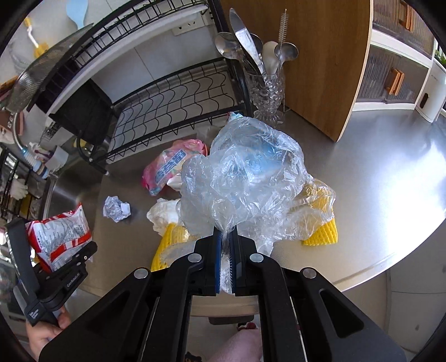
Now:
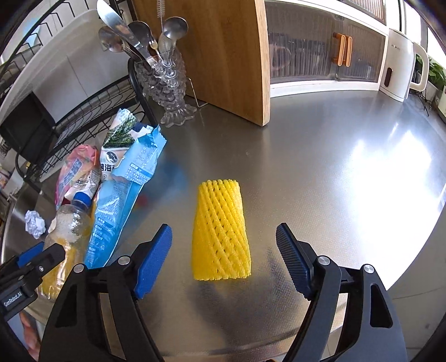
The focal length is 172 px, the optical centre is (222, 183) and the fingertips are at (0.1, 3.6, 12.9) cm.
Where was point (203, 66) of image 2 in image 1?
[295, 81]
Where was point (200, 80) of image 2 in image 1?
[288, 90]
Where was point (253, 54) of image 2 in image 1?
[349, 87]
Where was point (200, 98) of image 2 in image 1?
[285, 105]
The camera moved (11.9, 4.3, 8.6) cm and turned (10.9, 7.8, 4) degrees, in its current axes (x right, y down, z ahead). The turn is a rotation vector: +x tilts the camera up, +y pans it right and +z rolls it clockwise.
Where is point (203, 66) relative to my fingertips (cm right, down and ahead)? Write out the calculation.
Same point in image 1: (295, 81)
Lens distortion: too large to triangulate
Estimated depth ≈ 22.4 cm
Right of the camera ≈ -3.1 cm
Down from the camera ≈ -18.3 cm
From the fingertips = (right, down, depth) − fingertips = (-3.1, -18.3, 22.4) − (0.1, 3.6, 12.9) = (-3.2, -21.9, 9.5) cm
Between the fingers? no
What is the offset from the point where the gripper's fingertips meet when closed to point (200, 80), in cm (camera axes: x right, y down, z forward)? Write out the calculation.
Same point in image 1: (288, 90)
Lens distortion: too large to triangulate
Estimated depth ≈ 25.6 cm
Right of the camera ≈ -3.9 cm
Down from the camera ≈ -17.6 cm
From the fingertips = (right, down, depth) − fingertips = (-3.9, -17.6, 25.6) − (0.1, 3.6, 12.9) = (-4.0, -21.2, 12.7) cm
Between the fingers? no
